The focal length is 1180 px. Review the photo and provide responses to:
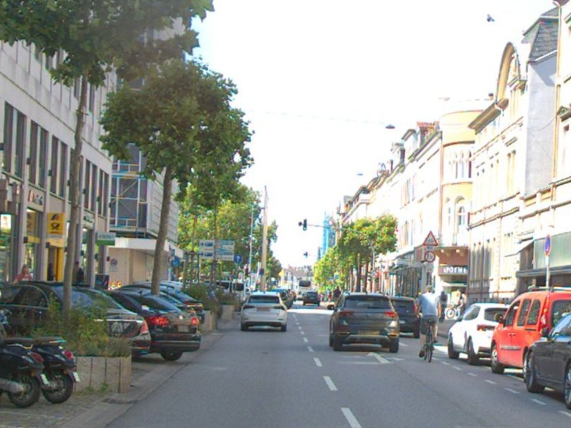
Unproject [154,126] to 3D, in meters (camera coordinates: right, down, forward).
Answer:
(-3.25, -2.08, 30.13)

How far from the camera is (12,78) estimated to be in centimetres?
4944

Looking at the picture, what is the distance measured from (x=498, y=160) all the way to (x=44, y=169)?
2570cm

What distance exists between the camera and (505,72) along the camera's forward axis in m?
66.6

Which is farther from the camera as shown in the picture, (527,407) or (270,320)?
(270,320)

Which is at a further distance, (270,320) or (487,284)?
(487,284)

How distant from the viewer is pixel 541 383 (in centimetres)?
2009

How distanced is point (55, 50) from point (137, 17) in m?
1.48

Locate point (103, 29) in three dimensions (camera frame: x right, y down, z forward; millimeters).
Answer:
(-2828, -2738, 18999)

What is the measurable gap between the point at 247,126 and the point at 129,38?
44.2ft

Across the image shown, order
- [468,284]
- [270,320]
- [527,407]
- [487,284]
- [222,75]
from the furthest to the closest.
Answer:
[468,284]
[487,284]
[270,320]
[222,75]
[527,407]

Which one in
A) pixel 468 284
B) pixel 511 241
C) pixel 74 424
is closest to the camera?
pixel 74 424

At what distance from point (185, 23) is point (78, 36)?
1676 millimetres

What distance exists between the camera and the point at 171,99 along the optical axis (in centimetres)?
3092

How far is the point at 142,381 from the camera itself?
2076 cm

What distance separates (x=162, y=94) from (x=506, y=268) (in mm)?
37368

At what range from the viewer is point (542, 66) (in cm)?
6076

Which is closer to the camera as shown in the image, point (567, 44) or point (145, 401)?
point (145, 401)

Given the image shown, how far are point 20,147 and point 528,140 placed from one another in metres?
25.2

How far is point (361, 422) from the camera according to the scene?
1440cm

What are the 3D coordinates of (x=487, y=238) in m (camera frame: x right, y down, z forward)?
(12.10, 1.38, 70.27)

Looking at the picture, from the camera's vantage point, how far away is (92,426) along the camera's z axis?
46.0 ft

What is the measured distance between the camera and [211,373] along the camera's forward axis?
2290 cm
